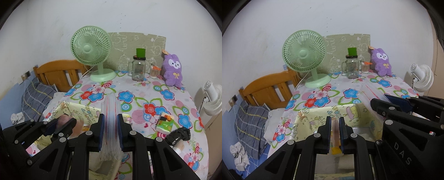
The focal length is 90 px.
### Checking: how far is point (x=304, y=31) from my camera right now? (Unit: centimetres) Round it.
27 centimetres.

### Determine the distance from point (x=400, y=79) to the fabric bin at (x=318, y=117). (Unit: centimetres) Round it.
55 centimetres.

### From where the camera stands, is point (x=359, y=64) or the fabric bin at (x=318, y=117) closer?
The fabric bin at (x=318, y=117).

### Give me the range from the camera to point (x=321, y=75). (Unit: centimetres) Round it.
55 centimetres.

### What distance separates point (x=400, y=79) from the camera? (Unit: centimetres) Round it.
43 centimetres.

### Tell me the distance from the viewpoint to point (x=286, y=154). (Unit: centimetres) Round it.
5 centimetres.

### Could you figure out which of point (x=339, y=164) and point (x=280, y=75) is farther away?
Point (x=280, y=75).

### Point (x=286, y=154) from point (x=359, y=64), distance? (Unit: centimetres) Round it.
64 centimetres.

